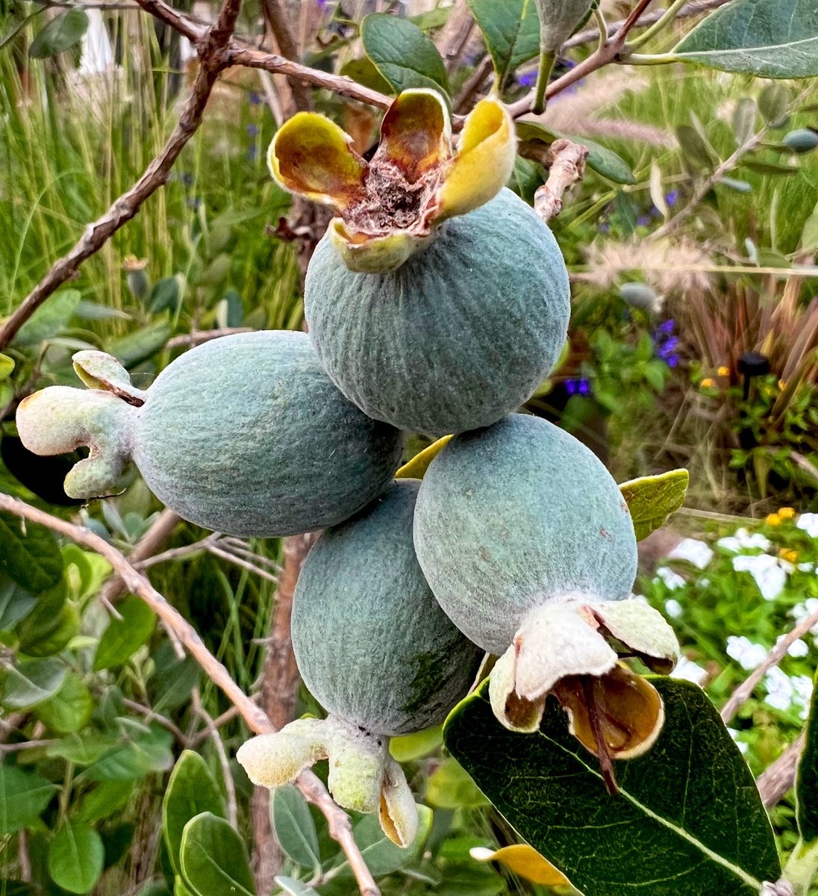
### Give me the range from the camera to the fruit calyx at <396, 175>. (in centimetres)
Maybe 14.8 cm.

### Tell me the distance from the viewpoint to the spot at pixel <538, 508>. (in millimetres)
154 mm or so.

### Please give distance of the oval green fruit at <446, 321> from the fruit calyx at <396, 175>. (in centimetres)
I'd say 2.2 cm.

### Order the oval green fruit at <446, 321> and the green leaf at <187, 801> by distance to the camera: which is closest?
The oval green fruit is closer.

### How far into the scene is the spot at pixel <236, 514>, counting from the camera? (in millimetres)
Close to 170 mm.

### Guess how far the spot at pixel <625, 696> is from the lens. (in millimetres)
I'd say 151 mm.

